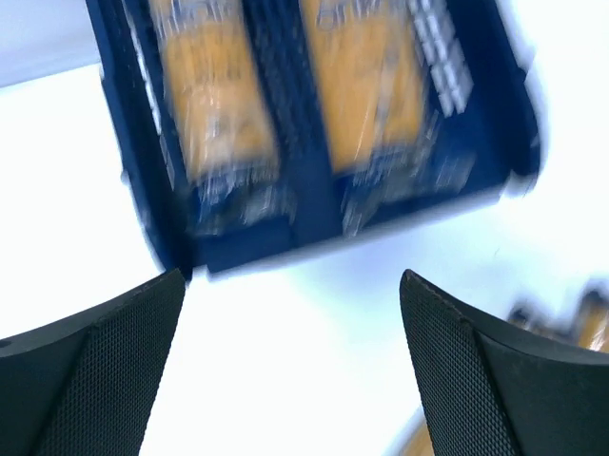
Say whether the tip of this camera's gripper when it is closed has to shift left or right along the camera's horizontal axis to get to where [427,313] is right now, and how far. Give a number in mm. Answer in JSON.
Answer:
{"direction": "right", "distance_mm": 43}

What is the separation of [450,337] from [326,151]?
0.18 m

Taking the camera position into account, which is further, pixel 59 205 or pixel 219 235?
pixel 59 205

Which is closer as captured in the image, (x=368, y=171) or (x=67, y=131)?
(x=368, y=171)

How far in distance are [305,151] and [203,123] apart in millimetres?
72

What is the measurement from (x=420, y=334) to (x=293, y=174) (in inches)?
6.09

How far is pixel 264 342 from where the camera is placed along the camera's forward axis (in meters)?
0.46

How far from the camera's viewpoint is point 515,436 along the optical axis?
68mm

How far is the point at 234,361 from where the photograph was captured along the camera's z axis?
45.2cm

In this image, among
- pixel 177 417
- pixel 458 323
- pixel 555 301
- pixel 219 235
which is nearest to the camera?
pixel 458 323

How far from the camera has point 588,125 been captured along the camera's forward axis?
506mm

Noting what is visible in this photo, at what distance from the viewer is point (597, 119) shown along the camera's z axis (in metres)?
0.51

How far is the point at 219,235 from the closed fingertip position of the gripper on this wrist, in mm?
94

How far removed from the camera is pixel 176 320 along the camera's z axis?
137 mm

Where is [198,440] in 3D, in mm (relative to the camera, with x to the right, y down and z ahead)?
(-127, 250, 442)

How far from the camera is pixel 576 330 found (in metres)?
0.46

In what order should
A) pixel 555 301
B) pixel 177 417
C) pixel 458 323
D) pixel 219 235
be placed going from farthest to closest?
pixel 555 301 → pixel 177 417 → pixel 219 235 → pixel 458 323

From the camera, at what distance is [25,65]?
1.466ft

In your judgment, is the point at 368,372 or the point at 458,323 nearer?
the point at 458,323

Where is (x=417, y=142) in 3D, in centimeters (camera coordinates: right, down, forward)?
(7.2, -5.7, 23.8)

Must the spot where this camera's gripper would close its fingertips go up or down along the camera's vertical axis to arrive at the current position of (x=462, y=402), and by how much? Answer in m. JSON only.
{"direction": "down", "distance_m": 0.023}

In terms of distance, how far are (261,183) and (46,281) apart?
37.4 centimetres

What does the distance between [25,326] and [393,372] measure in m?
0.45

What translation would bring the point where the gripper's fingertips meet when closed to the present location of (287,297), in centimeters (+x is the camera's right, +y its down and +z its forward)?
(-1.4, 6.5, 31.2)

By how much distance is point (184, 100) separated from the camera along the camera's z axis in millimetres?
222

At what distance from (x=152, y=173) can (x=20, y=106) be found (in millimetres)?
363

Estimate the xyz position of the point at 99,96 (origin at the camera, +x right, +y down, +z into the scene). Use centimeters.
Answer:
(-25.8, -17.0, 46.6)
